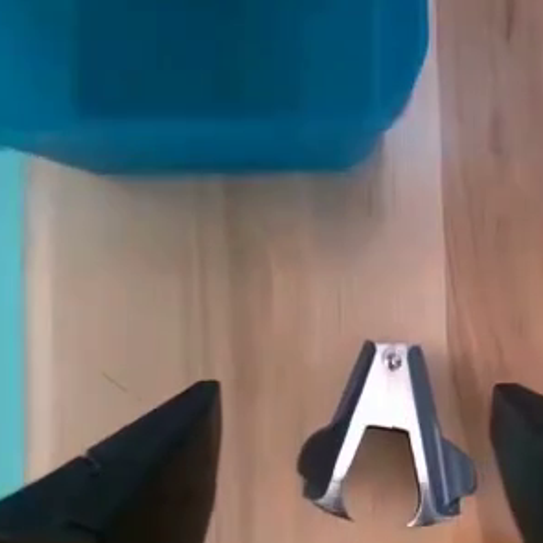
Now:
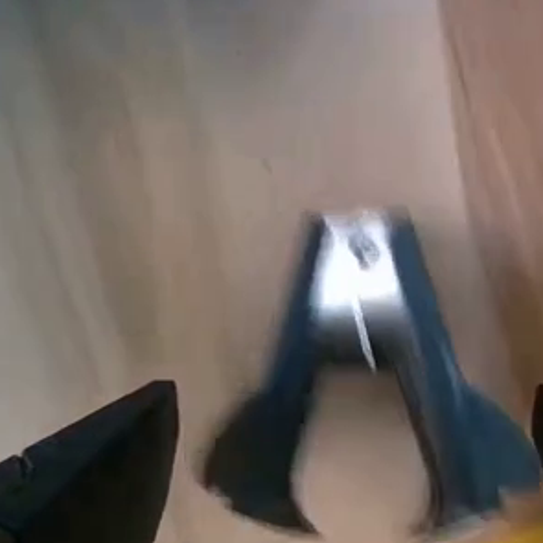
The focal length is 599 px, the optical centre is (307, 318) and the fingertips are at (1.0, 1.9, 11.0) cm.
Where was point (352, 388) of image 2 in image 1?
[375, 435]
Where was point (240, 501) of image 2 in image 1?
[308, 490]
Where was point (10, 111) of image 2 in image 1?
[205, 263]
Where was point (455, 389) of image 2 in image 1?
[437, 440]
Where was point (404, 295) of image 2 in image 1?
[409, 382]
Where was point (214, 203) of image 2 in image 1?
[307, 326]
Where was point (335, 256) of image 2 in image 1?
[376, 363]
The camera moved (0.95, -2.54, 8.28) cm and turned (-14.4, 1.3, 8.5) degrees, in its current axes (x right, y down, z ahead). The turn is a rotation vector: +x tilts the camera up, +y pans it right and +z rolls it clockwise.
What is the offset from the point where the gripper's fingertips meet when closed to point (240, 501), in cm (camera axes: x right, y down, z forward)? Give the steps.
Match in image 1: (308, 490)
Lens distortion: small
With the camera's turn undone = (308, 490) rotated by (14.4, -1.3, -8.5) degrees = (308, 335)
Parallax in y = 335 - 501 = -166 px
Pixels from centre = 335 - 318 = 17 px
Depth = (focal length * move down - pixels from centre * move ahead) / parallax = (599 * (-2.54) - 17 * 8.28) / (-166) = (-1521.46 - 140.76) / (-166) = -1662.22 / (-166) = 10.0 cm
Right of the camera = (x - centre x) * depth / focal length = (240 - 307) * 10.0 / 599 = -1.1 cm
Down from the camera = (y - centre y) * depth / focal length = (501 - 318) * 10.0 / 599 = 3.1 cm
From the fingertips = (right, down, depth) - fingertips = (-1.1, 3.1, 10.0) - (1.0, 1.9, 11.0) = (-2.1, 1.2, -1.0) cm
Between the fingers? maybe
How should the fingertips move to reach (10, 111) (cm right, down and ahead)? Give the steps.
Match in image 1: (205, 263)
Lens distortion: small
With the camera's turn undone = (205, 263) rotated by (14.4, -1.3, -8.5) degrees = (166, 122)
Parallax in x = 166 - 10 = 156 px
Pixels from centre = 166 - 307 = -141 px
Depth = (focal length * move right - pixels from centre * move ahead) / parallax = (599 * 0.95 - (-141) * 8.28) / 156 = (569.05 - (-1167.48)) / 156 = 1736.53 / 156 = 11.1 cm
Right of the camera = (x - centre x) * depth / focal length = (10 - 307) * 11.1 / 599 = -5.5 cm
Down from the camera = (y - centre y) * depth / focal length = (111 - 318) * 11.1 / 599 = -3.8 cm
From the fingertips = (right, down, depth) - fingertips = (-5.5, -3.8, 11.1) - (1.0, 1.9, 11.0) = (-6.5, -5.7, 0.1) cm
Between the fingers? no
